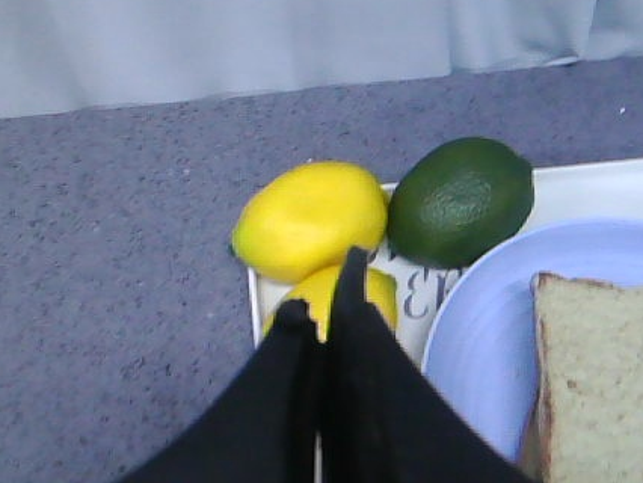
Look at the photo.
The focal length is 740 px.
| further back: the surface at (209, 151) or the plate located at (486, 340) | the surface at (209, 151) |
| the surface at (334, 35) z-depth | 18 inches |
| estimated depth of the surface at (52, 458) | 15 inches |
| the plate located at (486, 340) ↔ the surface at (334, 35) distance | 8 inches |
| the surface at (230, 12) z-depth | 17 inches |
